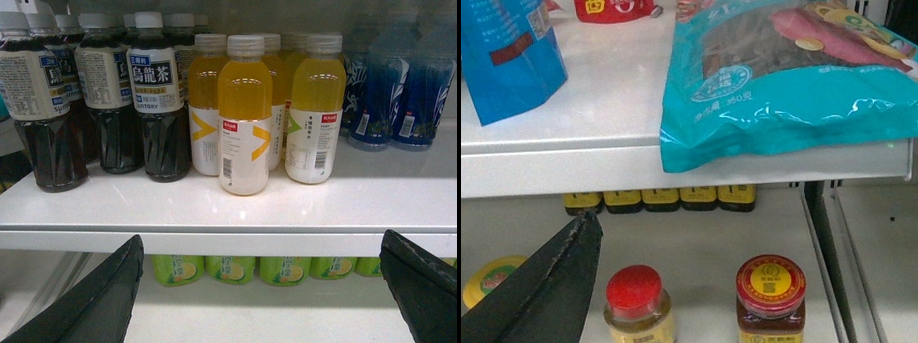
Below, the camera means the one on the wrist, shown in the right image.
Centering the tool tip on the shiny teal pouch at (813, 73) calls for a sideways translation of 0.04 metres to the right.
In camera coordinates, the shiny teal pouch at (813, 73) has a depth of 0.27 metres.
